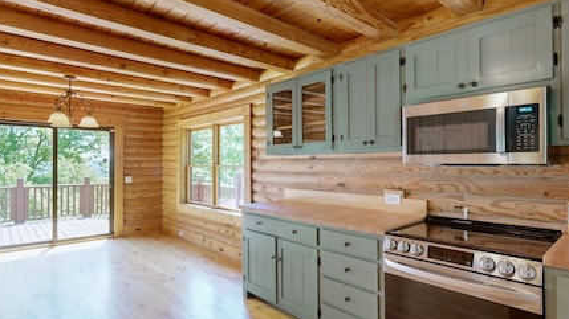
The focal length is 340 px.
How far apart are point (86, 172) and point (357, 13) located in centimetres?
581

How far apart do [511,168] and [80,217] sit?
22.9 ft

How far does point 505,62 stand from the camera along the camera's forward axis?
2.07 metres

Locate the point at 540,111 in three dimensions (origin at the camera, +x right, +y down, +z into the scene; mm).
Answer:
(1390, -260, 1898)

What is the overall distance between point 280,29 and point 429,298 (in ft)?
7.37

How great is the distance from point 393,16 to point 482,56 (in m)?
0.95

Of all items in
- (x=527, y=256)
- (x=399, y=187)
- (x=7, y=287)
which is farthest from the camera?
(x=7, y=287)

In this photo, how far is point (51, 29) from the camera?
8.79ft

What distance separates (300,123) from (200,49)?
1168 mm

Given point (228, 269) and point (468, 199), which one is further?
point (228, 269)

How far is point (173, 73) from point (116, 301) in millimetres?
2598

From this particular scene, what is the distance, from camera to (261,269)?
3.18 m

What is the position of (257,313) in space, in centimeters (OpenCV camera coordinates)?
(-25, 142, 309)

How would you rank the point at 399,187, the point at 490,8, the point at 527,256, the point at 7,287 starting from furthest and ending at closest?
1. the point at 7,287
2. the point at 399,187
3. the point at 490,8
4. the point at 527,256

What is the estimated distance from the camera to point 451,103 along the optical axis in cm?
222

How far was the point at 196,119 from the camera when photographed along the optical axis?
553 cm

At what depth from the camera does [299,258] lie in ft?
9.23

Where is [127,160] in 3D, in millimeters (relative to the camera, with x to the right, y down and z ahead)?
(-2897, 27, 6065)

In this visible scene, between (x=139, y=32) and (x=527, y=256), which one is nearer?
(x=527, y=256)

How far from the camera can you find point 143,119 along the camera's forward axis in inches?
246

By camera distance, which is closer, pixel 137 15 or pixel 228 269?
pixel 137 15

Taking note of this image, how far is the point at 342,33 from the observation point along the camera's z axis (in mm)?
3246

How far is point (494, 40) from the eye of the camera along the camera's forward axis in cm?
211
